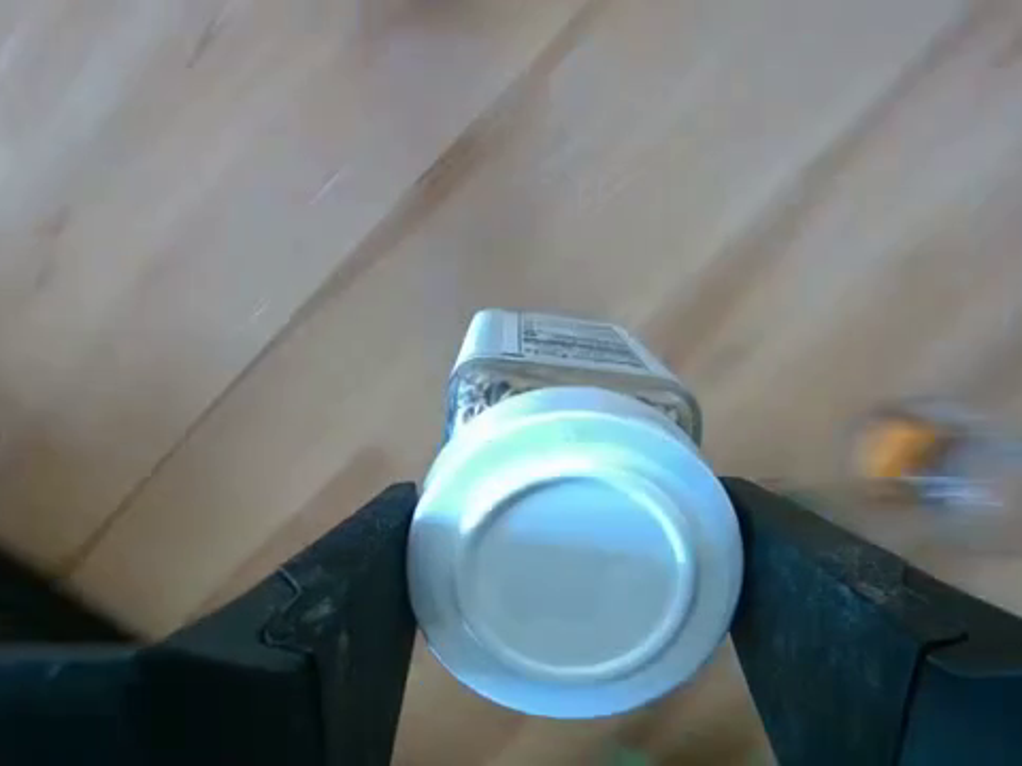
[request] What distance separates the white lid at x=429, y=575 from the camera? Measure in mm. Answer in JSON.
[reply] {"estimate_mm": 88}
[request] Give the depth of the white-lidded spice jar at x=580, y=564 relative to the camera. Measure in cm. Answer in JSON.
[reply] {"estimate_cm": 8.6}
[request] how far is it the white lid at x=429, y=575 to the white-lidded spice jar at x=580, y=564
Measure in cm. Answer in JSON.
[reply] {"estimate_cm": 1.9}
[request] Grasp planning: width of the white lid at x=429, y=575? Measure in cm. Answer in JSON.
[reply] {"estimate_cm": 4.2}
